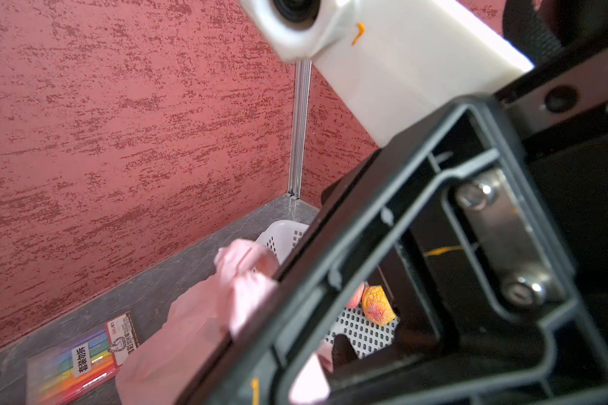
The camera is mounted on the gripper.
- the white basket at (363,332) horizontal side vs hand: Right.
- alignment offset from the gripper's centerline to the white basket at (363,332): 12 centimeters to the right; 32 centimeters down.
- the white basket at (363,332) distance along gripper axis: 26 centimeters.
